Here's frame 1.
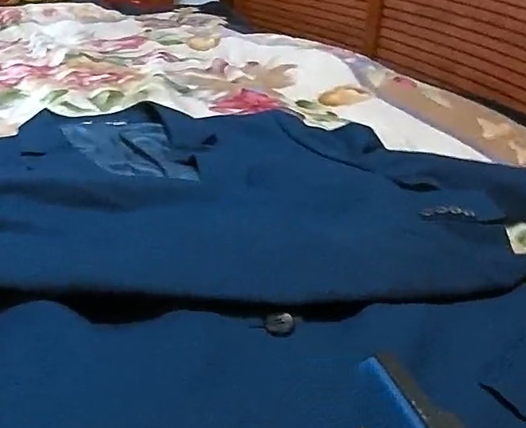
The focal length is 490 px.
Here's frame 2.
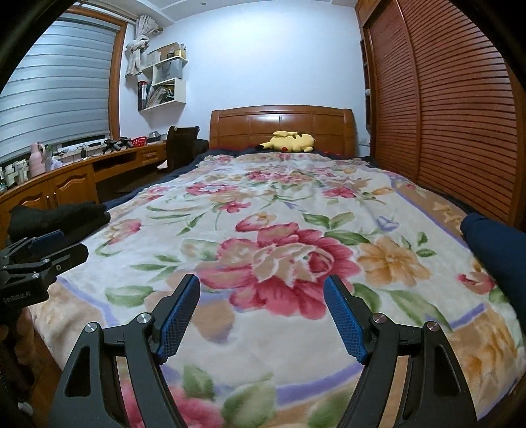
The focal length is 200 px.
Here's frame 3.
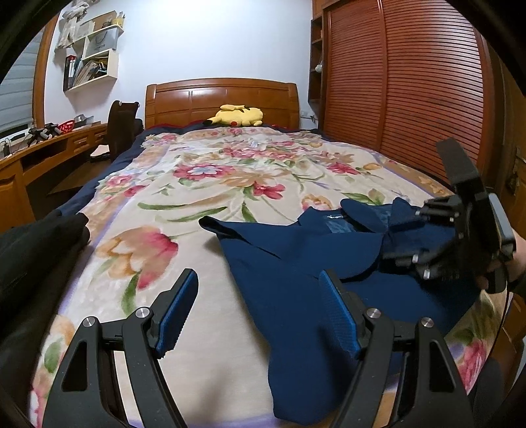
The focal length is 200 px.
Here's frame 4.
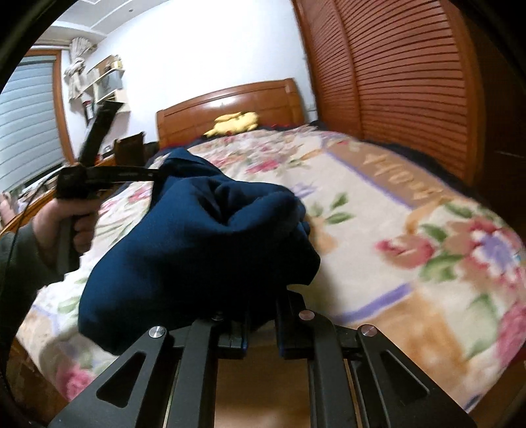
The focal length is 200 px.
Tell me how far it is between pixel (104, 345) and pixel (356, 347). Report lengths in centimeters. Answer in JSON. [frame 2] {"result_cm": 9.6}
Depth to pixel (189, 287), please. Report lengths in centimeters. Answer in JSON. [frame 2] {"result_cm": 9.4}
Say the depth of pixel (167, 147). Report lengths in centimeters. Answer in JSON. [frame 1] {"result_cm": 48.2}
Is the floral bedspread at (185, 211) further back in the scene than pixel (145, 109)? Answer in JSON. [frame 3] {"result": false}
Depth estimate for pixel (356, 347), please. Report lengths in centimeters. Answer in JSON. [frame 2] {"result_cm": 6.3}
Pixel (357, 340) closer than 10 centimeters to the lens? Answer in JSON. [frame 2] {"result": true}
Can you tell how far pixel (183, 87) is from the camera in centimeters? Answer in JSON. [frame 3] {"result_cm": 138.8}
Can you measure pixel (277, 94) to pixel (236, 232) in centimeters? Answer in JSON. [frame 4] {"result_cm": 213.1}
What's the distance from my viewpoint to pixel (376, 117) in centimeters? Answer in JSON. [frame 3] {"result_cm": 96.8}
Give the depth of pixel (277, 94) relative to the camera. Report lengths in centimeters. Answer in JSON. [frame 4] {"result_cm": 180.7}
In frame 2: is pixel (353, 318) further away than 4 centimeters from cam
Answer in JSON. {"result": true}
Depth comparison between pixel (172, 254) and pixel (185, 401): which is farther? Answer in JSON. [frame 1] {"result": "pixel (172, 254)"}
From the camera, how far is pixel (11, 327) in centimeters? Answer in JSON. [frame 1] {"result_cm": 22.8}
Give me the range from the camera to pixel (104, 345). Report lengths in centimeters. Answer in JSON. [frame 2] {"result_cm": 5.0}
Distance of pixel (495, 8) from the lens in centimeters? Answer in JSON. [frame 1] {"result_cm": 81.9}
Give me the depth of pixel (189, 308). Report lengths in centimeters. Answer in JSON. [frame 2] {"result_cm": 9.0}
